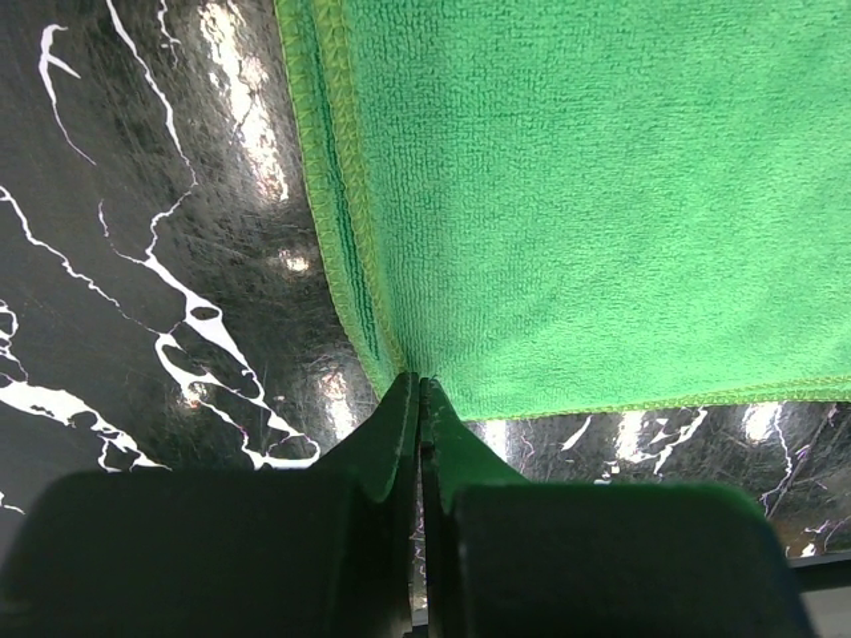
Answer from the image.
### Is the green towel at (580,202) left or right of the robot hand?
right

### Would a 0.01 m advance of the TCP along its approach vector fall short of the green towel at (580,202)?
yes

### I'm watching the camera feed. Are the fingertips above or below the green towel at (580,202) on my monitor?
below

